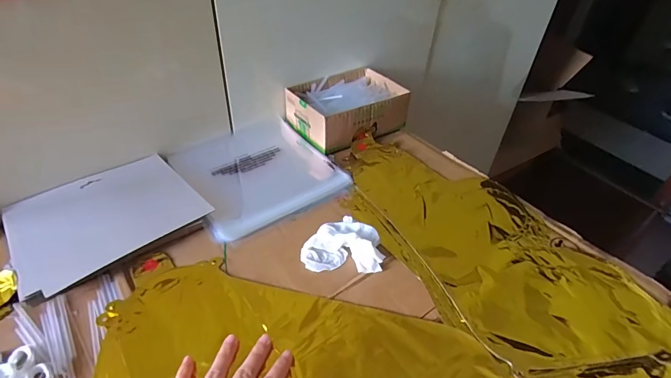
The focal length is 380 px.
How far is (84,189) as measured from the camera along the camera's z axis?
0.520 m

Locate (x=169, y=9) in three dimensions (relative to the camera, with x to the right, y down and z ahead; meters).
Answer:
(-0.333, -0.360, 0.766)

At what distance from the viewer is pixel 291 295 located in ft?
1.397

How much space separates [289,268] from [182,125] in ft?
1.398

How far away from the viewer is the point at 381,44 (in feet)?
2.705

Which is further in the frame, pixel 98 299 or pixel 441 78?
pixel 441 78

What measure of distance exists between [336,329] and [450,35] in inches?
49.79

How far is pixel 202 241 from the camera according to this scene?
0.477 meters

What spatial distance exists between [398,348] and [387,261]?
10.8 centimetres

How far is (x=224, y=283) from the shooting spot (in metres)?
0.430

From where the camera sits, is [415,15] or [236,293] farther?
[415,15]

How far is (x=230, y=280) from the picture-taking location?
1.422 feet

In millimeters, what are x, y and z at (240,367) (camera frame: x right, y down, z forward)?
(-87, 163, 349)

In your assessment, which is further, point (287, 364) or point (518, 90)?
point (518, 90)

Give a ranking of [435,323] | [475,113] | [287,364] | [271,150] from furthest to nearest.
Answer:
[475,113] → [271,150] → [435,323] → [287,364]

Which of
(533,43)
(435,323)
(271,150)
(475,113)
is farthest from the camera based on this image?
(475,113)

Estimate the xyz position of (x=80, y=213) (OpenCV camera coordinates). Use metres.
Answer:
(-0.323, 0.032, 0.486)

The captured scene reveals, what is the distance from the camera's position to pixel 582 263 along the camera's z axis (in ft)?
1.597

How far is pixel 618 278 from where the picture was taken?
1.546 ft

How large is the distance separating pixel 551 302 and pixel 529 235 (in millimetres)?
110

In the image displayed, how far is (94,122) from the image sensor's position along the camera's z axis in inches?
34.72

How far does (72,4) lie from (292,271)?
753 mm

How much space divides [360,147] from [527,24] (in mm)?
847
